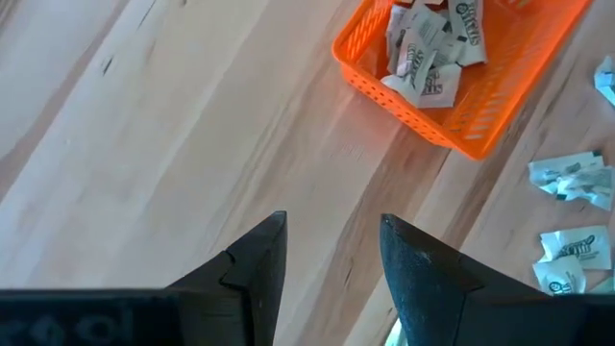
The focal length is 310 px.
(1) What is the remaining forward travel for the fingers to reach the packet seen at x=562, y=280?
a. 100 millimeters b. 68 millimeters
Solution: a. 100 millimeters
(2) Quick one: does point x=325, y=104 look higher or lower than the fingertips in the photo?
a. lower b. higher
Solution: b. higher
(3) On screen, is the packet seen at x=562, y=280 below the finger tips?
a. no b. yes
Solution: b. yes
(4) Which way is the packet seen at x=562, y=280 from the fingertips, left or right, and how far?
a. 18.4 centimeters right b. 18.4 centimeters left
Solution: a. 18.4 centimeters right
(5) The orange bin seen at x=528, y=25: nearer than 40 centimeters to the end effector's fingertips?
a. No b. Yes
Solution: b. Yes
